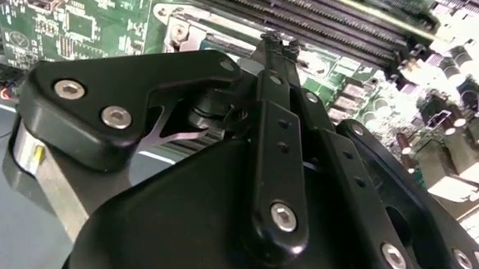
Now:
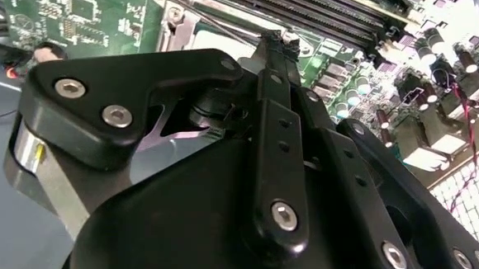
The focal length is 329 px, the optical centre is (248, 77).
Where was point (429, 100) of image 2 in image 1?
[456, 124]
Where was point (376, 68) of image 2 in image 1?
[399, 89]
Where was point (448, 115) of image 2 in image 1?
[478, 141]
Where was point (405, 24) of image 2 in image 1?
[430, 42]
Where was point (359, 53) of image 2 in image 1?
[379, 72]
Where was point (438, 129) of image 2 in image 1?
[468, 156]
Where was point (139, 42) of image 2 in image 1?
hidden
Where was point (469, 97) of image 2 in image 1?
out of view
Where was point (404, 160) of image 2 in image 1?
[428, 189]
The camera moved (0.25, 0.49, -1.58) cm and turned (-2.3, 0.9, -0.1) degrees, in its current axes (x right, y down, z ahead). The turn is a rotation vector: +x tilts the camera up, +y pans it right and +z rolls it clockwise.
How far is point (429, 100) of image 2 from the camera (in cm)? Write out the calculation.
Match in image 1: (456, 124)
Lens distortion: small
Corrected for the turn = (456, 124) rotated by (2.3, -0.9, 0.1) degrees = (448, 111)
Disparity in x = 448 - 429 = 19 px
Pixels from centre = 448 - 248 = 200 px
Depth = (focal length × move right - pixels from centre × move ahead) / disparity = (329 × 0.25 - 200 × (-1.58)) / 19 = (82.25 - (-316)) / 19 = 398.25 / 19 = 21.0 cm
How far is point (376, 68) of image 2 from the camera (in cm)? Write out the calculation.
Match in image 1: (399, 89)
Lens distortion: small
Corrected for the turn = (399, 89) rotated by (2.3, -0.9, 0.1) degrees = (393, 76)
Disparity in x = 393 - 376 = 17 px
Pixels from centre = 393 - 248 = 145 px
Depth = (focal length × move right - pixels from centre × move ahead) / disparity = (329 × 0.25 - 145 × (-1.58)) / 17 = (82.25 - (-229.1)) / 17 = 311.35 / 17 = 18.3 cm
